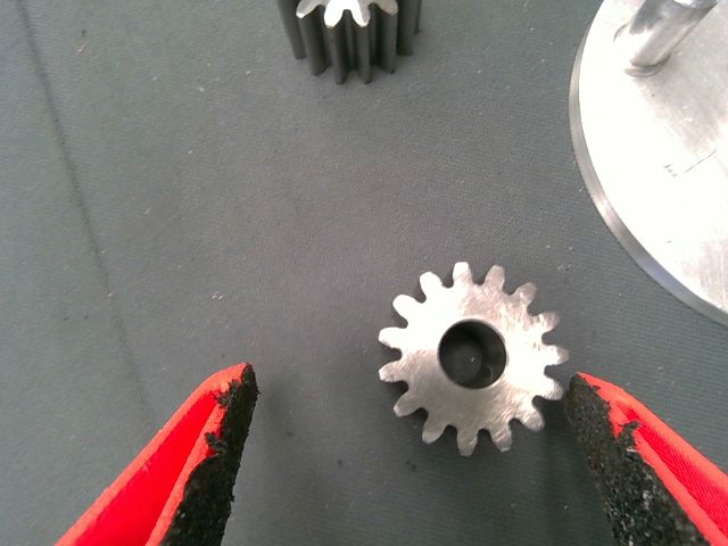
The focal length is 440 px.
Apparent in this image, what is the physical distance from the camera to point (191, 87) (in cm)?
13.9

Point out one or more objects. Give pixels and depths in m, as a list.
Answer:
- flat-lying gear (473, 354): 0.123 m

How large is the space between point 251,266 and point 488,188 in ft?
0.240

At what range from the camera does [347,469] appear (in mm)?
118

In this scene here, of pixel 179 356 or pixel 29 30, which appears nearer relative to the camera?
pixel 179 356

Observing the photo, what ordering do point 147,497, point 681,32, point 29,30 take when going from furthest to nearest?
point 29,30 → point 681,32 → point 147,497

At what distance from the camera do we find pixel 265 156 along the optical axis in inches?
5.30

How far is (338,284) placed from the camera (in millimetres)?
127

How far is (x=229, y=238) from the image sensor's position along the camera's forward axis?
0.426ft

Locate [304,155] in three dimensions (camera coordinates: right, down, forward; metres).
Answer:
(-0.020, -0.037, 0.135)

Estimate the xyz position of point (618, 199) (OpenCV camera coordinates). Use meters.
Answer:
(0.069, -0.022, 0.123)

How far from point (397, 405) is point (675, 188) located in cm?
9.8

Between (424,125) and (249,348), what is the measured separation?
0.276 feet

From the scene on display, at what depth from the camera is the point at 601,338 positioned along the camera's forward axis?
0.123m

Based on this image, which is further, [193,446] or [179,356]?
[179,356]

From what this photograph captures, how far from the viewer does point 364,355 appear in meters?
0.123

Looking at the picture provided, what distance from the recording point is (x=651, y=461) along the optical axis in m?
0.069

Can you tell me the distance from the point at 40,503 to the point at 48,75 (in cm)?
12.9
